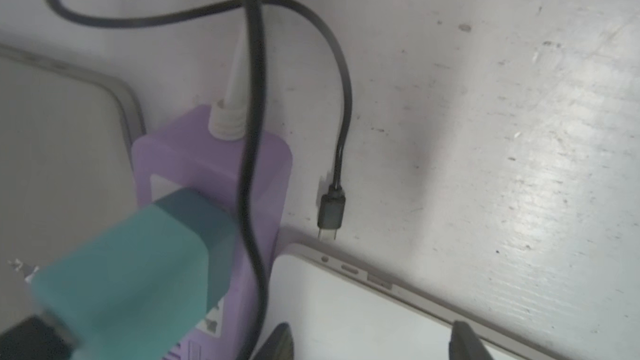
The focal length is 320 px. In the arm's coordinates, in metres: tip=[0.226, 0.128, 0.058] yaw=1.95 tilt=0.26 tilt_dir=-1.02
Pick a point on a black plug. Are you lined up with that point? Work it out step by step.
Black plug: at (331, 213)
Spot straight below the gripper: (373, 221)
Error right in the image ≈ -0.017 m
Error up in the image ≈ 0.006 m
Image right, in the arm's axes = (cos(yaw), sin(yaw)) = (cos(1.95), sin(1.95)) = (-0.370, 0.929)
Image up, in the arm's axes = (-sin(yaw), cos(yaw)) = (-0.929, -0.370)
Move = error right × image right + error up × image up = -0.017 × (-0.370, 0.929) + 0.006 × (-0.929, -0.370) = (0.001, -0.018) m
New position = tip + move = (0.226, 0.128) + (0.001, -0.018) = (0.227, 0.110) m
Distance to move = √(0.001² + (-0.018)²) = 0.018 m
Lined up (within 0.02 m)? 0.018 < 0.02, so yes
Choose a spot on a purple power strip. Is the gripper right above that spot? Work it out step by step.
Purple power strip: at (180, 158)
Spot straight below the gripper: (373, 221)
Error right in the image ≈ -0.063 m
Error up in the image ≈ 0.036 m
Image right, in the arm's axes = (cos(yaw), sin(yaw)) = (cos(1.95), sin(1.95)) = (-0.370, 0.929)
Image up, in the arm's axes = (-sin(yaw), cos(yaw)) = (-0.929, -0.370)
Move = error right × image right + error up × image up = -0.063 × (-0.370, 0.929) + 0.036 × (-0.929, -0.370) = (-0.010, -0.072) m
New position = tip + move = (0.226, 0.128) + (-0.010, -0.072) = (0.216, 0.056) m
Distance to move = √((-0.010)² + (-0.072)²) = 0.073 m
Lined up (within 0.02 m)? 0.073 ≥ 0.02, so no
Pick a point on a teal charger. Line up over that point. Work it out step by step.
Teal charger: at (133, 289)
Spot straight below the gripper: (373, 221)
Error right in the image ≈ -0.055 m
Error up in the image ≈ 0.019 m, after correcting for the viewing angle (in raw pixels, the point is below the landing spot)
Image right, in the arm's axes = (cos(yaw), sin(yaw)) = (cos(1.95), sin(1.95)) = (-0.370, 0.929)
Image up, in the arm's axes = (-sin(yaw), cos(yaw)) = (-0.929, -0.370)
Move = error right × image right + error up × image up = -0.055 × (-0.370, 0.929) + 0.019 × (-0.929, -0.370) = (0.003, -0.058) m
New position = tip + move = (0.226, 0.128) + (0.003, -0.058) = (0.229, 0.070) m
Distance to move = √(0.003² + (-0.058)²) = 0.058 m
Lined up to begin with (within 0.02 m)? 0.058 ≥ 0.02, so no
